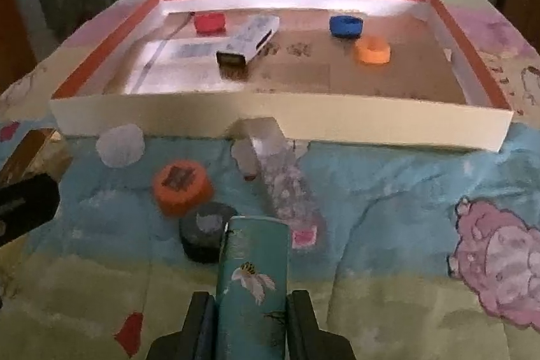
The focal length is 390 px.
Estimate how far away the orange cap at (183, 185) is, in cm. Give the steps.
True span ≈ 2.9 cm
Edges: (155, 199), (206, 174)
Span in pixels = √((206 - 155)² + (199 - 174)²) = 57 px
Distance = focal length · true span / span in pixels = 390 · 2.9 / 57 = 19.8 cm
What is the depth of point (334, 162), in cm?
21.4
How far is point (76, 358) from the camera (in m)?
0.15
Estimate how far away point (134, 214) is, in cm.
20.3
